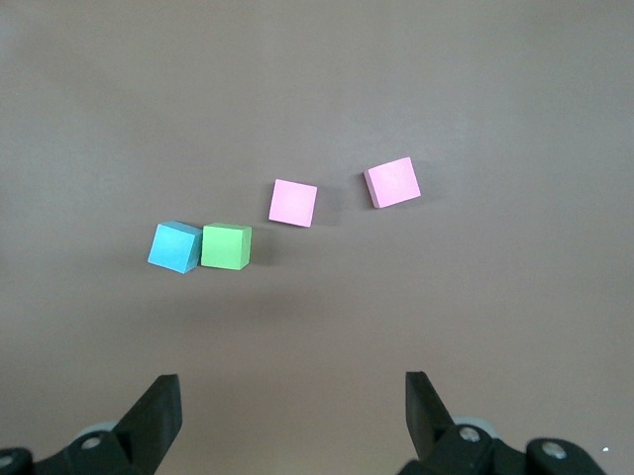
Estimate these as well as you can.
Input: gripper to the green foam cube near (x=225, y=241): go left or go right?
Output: Hmm, left.
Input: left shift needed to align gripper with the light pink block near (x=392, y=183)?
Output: No.
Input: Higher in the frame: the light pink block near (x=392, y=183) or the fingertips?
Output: The light pink block near (x=392, y=183) is higher in the frame.
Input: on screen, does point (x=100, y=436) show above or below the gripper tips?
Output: In the 2D image, point (x=100, y=436) is below the gripper tips.
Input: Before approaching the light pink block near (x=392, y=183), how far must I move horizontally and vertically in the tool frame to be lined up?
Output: Move the gripper 121 millimeters right and 94 millimeters up.
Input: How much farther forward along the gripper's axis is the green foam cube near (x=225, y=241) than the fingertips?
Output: I'd say 403 millimeters.
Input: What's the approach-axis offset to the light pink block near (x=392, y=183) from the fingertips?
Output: 402 millimeters ahead.
